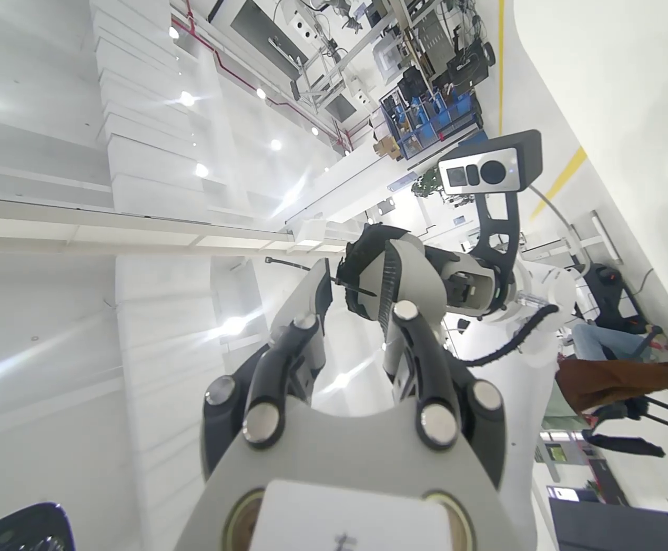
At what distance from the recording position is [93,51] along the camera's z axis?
11.736 feet

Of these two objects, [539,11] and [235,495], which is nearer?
[235,495]

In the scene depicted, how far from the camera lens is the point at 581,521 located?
9.811ft

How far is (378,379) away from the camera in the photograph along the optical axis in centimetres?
617.4

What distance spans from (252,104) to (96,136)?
10.526ft

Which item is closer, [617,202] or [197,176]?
[617,202]

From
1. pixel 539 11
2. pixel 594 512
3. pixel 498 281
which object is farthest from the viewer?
pixel 594 512

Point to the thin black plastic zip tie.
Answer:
(354, 289)

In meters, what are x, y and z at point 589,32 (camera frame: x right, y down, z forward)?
(0.270, -0.257, 0.201)

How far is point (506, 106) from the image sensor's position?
8.918ft

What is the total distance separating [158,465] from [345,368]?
3335mm

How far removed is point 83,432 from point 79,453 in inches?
8.12

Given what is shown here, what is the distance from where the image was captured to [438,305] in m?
0.104

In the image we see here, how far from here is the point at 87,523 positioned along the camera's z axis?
2.803m

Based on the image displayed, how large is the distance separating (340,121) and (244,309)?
609.0 centimetres

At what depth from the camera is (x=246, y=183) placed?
511.0cm

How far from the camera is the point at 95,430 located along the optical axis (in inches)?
126.27

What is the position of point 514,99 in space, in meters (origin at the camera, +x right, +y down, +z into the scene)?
(2.119, -2.069, 2.405)
